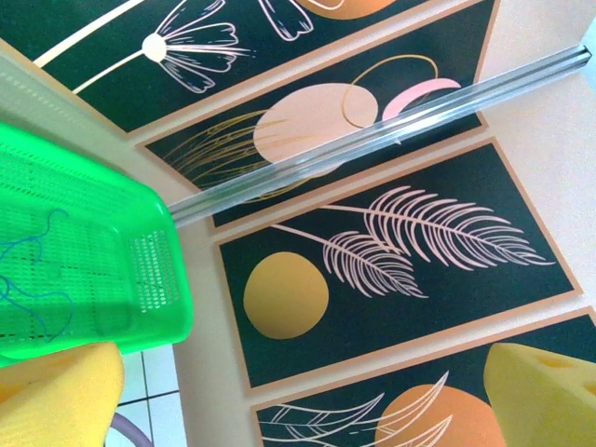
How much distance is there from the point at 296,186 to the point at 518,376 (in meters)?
0.75

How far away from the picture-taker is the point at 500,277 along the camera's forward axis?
25.91 inches

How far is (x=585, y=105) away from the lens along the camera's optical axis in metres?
0.70

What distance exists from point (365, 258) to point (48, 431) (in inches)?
27.21

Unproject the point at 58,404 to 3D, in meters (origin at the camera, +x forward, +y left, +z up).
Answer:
(0.071, 0.046, -0.035)

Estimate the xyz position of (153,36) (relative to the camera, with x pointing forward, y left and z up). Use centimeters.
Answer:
(45.7, 17.9, 23.7)

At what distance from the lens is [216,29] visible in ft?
1.55

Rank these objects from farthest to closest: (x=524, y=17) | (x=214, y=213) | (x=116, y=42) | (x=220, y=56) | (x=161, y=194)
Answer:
(x=214, y=213) → (x=161, y=194) → (x=524, y=17) → (x=220, y=56) → (x=116, y=42)

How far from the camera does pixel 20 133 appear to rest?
40.6cm

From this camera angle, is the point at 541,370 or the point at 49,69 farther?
the point at 49,69

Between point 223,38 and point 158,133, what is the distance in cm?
21.3

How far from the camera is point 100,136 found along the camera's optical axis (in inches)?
23.11

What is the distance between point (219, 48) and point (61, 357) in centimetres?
50.2

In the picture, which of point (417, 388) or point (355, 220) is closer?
point (417, 388)

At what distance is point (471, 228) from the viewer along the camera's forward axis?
0.69 meters

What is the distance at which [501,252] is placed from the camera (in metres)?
0.67

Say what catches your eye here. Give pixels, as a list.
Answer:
- thin blue strand (33, 238)
- green mesh plastic basket (159, 280)

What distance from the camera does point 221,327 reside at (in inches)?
30.32
